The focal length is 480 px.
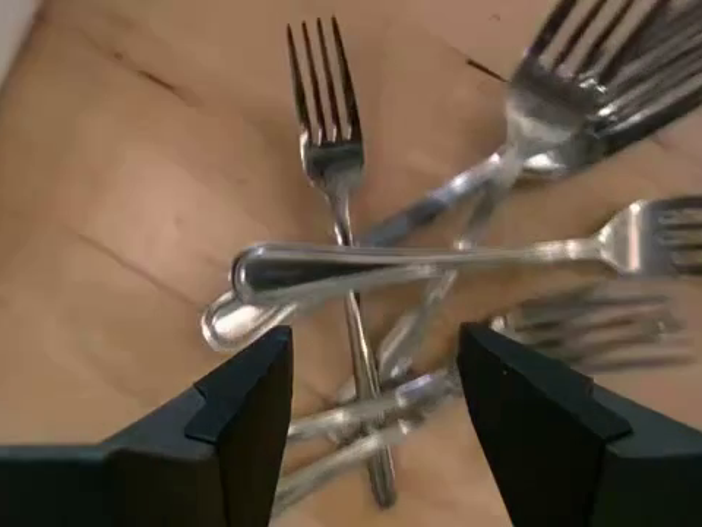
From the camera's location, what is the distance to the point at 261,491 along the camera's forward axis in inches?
2.94

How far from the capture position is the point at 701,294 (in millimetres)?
163

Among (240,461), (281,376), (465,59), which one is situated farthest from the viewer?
(465,59)

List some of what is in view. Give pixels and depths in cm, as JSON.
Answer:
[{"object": "forks", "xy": [455, 264], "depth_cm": 15.9}]

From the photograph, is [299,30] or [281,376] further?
[299,30]

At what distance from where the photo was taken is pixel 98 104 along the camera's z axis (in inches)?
6.64

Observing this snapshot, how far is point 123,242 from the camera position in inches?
6.84

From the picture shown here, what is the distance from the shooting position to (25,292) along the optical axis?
0.178m

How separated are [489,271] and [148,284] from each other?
0.124 metres

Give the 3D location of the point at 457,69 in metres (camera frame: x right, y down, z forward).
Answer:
(0.035, -0.065, 0.159)

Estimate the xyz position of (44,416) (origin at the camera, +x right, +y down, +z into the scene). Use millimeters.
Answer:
(-122, 61, 183)

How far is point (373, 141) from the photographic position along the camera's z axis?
164 millimetres

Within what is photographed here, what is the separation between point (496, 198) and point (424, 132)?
0.033 meters

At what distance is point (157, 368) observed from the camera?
0.178 meters

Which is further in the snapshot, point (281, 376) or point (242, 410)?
point (281, 376)

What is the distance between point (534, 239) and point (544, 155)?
0.028 m

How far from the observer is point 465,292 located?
0.167m

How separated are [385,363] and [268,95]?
0.104m
